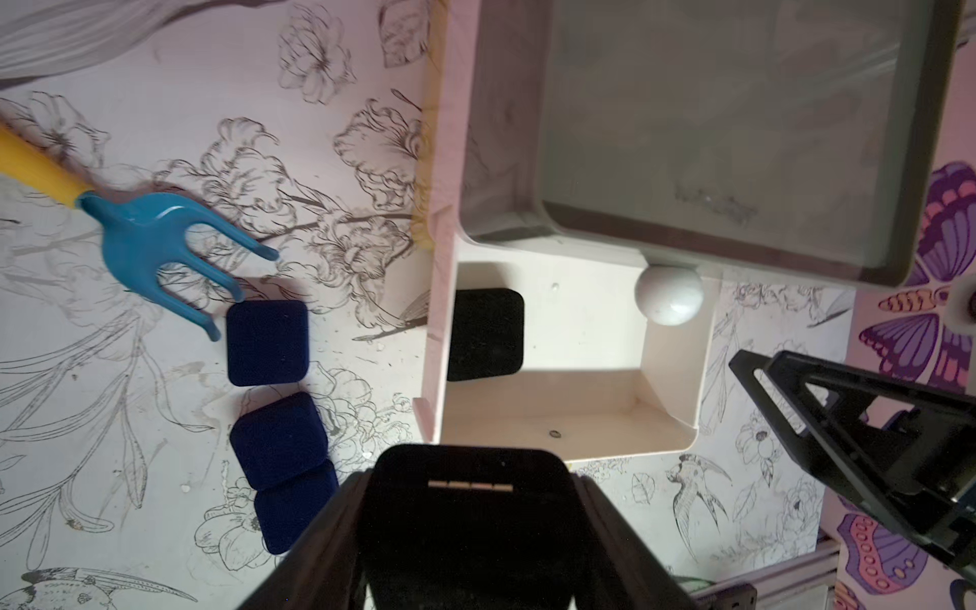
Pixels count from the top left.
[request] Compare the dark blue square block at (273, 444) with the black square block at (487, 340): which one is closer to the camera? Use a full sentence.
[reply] Comparing how far the dark blue square block at (273, 444) and the black square block at (487, 340) are from the camera, the nearer is the black square block.
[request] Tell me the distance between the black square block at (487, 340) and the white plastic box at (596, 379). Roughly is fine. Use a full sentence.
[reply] The distance separating the black square block at (487, 340) and the white plastic box at (596, 379) is roughly 11 cm.
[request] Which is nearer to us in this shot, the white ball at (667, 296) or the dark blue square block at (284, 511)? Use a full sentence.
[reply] Of the white ball at (667, 296) and the dark blue square block at (284, 511), nearest the camera position is the white ball.
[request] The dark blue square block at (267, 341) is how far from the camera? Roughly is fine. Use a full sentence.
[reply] Measured from the camera, the dark blue square block at (267, 341) is 25 cm away.
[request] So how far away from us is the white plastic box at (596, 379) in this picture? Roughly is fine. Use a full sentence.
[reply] From the viewpoint of this photo, the white plastic box at (596, 379) is 28 cm away.
